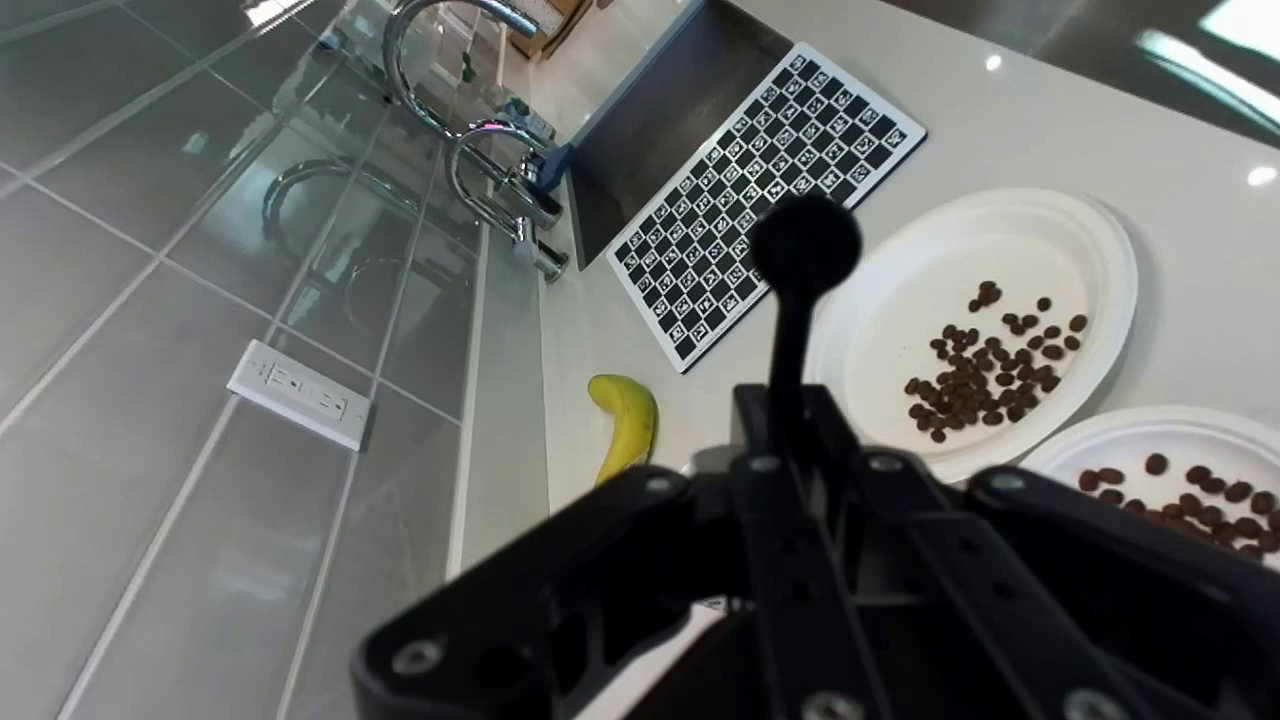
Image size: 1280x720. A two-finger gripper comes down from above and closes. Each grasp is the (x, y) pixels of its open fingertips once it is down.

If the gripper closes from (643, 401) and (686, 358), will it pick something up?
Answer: No

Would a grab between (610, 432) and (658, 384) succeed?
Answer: Yes

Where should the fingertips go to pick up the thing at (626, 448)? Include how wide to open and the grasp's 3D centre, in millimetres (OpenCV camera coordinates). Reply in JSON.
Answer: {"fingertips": [[609, 423], [650, 381]], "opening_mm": 60, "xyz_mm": [-16, 39, 718]}

